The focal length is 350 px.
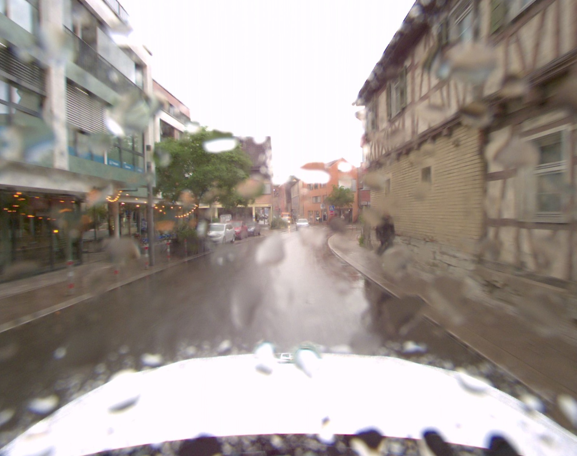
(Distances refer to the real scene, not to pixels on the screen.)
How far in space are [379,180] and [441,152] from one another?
5.61 m

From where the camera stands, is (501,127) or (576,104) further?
(501,127)

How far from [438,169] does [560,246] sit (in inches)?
160

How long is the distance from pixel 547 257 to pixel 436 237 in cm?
361

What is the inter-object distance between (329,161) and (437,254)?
64937 millimetres

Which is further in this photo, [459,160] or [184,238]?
[184,238]

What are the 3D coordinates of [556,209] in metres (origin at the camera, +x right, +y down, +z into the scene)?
(3.92, -0.27, 5.19)

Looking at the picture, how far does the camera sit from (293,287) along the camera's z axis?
8061 mm

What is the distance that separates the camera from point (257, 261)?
1310 cm

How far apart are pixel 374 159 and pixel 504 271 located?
342 inches

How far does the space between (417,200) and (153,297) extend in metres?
9.15

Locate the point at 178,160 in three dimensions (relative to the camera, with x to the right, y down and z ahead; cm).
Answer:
(-677, -409, 2150)

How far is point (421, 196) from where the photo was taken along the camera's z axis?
975 centimetres

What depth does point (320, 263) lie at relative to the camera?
12461 mm

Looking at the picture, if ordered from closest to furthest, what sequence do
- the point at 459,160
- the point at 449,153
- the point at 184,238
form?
1. the point at 459,160
2. the point at 449,153
3. the point at 184,238

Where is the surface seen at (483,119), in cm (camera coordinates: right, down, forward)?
(368, -202, 665)

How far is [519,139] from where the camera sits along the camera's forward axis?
5.74m

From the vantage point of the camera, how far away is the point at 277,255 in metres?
15.3

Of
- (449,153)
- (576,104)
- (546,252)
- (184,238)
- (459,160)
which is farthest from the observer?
(184,238)

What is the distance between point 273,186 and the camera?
51.8 meters

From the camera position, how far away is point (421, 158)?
31.8 feet

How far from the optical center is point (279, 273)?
33.1ft

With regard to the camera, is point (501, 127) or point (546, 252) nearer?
point (546, 252)
